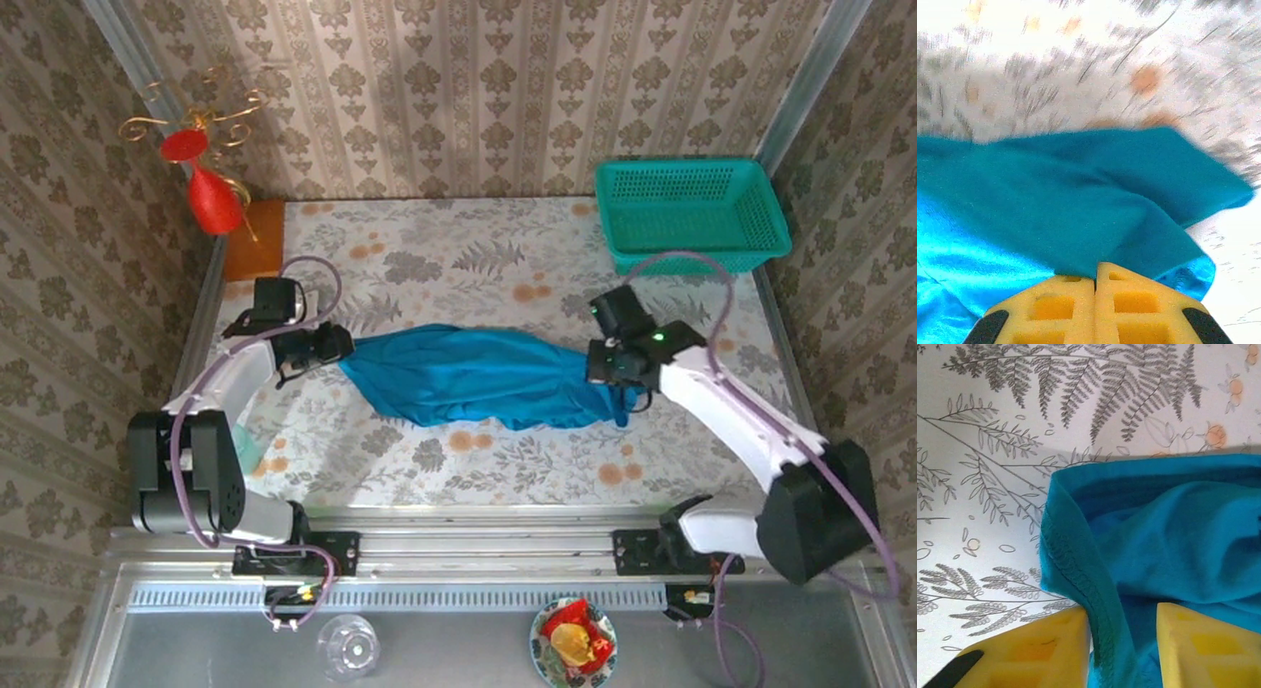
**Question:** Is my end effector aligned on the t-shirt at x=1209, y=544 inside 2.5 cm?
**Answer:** no

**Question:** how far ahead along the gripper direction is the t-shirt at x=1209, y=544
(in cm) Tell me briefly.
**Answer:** Roughly 7.2 cm ahead of the tips.

